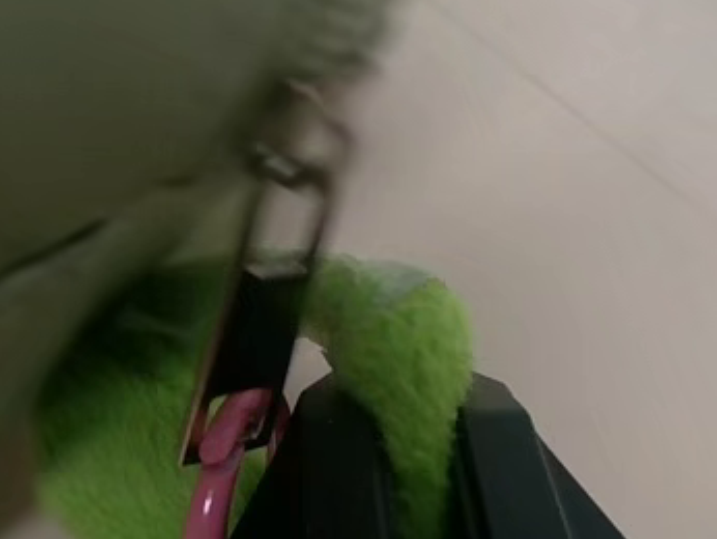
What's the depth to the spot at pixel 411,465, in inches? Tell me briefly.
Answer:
The spot at pixel 411,465 sits 2.8 inches from the camera.
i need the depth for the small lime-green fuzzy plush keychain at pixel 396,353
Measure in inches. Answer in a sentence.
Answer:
In camera coordinates, the small lime-green fuzzy plush keychain at pixel 396,353 has a depth of 2.9 inches.
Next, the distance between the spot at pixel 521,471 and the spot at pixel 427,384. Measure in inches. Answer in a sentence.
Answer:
Going straight from the spot at pixel 521,471 to the spot at pixel 427,384 covers 0.4 inches.
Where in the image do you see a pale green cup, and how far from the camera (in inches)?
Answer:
I can't spot any pale green cup.
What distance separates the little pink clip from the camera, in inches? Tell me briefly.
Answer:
The little pink clip sits 3.6 inches from the camera.
